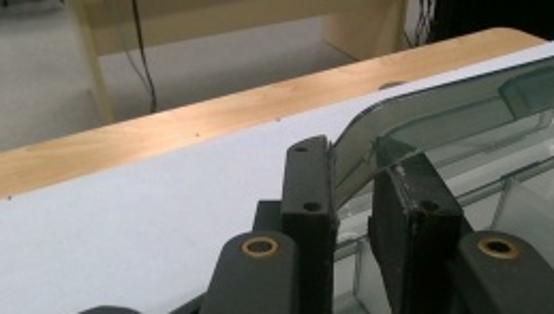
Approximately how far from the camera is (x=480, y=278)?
0.064 metres

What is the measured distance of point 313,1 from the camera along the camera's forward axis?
1697 millimetres

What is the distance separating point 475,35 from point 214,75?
5.199ft

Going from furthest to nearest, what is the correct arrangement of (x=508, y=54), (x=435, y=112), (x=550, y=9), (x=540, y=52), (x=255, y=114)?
1. (x=550, y=9)
2. (x=508, y=54)
3. (x=540, y=52)
4. (x=255, y=114)
5. (x=435, y=112)

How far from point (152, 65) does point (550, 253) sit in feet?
7.009

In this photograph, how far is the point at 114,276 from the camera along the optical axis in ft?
0.833

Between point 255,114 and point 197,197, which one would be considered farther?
point 255,114

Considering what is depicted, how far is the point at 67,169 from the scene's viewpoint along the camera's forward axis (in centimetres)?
37.5

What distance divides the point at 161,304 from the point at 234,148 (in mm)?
145

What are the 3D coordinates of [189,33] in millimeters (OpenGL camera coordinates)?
(-279, 397, -1520)

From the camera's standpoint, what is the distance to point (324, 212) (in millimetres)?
80

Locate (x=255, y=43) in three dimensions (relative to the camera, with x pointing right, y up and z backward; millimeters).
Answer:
(-103, 567, -2357)

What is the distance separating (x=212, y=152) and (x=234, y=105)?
0.115 metres

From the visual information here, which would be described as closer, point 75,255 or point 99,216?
point 75,255

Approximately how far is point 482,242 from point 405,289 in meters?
0.016

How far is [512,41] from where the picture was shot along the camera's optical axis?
568 mm

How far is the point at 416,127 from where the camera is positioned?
0.301 feet

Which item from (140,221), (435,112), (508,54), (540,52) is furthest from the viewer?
(508,54)

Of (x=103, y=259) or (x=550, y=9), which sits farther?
(x=550, y=9)

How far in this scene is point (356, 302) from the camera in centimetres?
22.9

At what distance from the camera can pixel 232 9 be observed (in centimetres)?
156.1

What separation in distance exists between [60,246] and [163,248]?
60 mm

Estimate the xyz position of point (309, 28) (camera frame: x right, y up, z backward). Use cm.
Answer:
(17.5, 68.6, -250.0)
